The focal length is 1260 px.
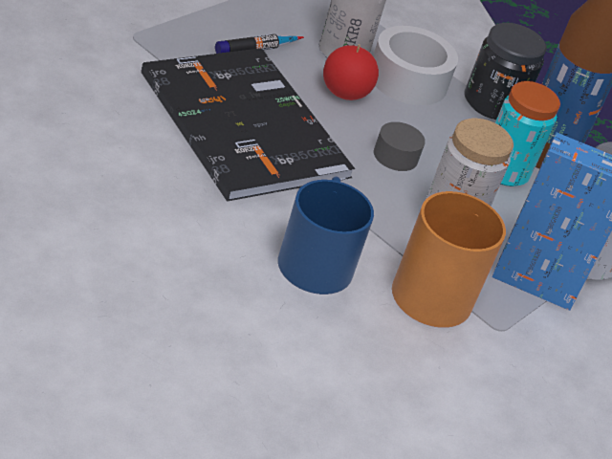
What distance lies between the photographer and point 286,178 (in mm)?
1387

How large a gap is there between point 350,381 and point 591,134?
6.248 ft

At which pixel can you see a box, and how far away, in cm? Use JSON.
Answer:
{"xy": [560, 224], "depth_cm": 129.2}

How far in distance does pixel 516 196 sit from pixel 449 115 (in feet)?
0.51

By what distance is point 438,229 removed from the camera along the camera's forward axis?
4.299 ft

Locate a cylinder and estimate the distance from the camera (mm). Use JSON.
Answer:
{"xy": [399, 146], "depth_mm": 1450}

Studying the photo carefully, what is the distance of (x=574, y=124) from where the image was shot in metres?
1.49

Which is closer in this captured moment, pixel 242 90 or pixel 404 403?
pixel 404 403

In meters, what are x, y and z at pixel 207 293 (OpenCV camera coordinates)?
(-0.098, 0.063, 1.253)

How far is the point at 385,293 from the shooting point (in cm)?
131.1

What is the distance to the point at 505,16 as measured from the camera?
3286 mm

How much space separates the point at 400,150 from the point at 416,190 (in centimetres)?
5.0

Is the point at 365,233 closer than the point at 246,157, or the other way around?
the point at 365,233

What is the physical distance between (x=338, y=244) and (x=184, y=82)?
346 mm

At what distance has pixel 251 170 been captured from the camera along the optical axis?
1383 mm

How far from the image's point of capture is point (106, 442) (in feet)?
3.58

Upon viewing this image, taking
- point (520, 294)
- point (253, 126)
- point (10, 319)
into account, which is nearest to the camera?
point (10, 319)

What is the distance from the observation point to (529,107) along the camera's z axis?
1.42 metres

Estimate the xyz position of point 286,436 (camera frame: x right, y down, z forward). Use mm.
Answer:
(-18, 188, 1140)
